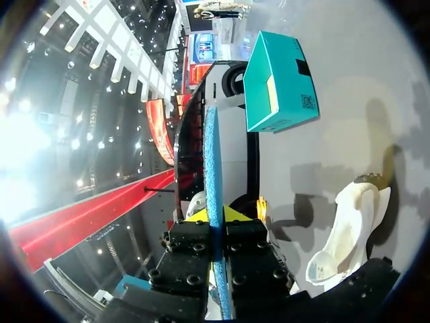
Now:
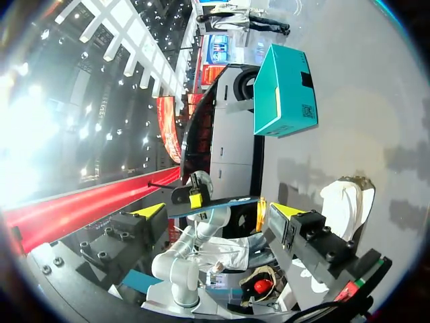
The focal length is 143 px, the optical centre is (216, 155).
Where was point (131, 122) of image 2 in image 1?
[122, 129]
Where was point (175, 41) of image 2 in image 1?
[160, 43]
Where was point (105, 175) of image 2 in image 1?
[101, 184]
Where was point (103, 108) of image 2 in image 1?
[93, 117]
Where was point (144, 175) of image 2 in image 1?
[139, 181]
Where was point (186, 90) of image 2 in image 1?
[175, 91]
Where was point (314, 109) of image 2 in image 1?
[314, 99]
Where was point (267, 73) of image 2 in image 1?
[257, 64]
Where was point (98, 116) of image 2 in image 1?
[89, 125]
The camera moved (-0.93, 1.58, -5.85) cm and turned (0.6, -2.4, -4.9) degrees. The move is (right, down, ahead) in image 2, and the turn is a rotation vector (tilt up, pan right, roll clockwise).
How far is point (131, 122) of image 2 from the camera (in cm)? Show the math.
In image 1: (122, 129)
Lens distortion: too large to triangulate
Depth by eye ~ 564.2 cm
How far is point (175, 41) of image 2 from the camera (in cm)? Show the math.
In image 1: (160, 43)
Lens distortion: too large to triangulate
Depth by eye ~ 645.5 cm
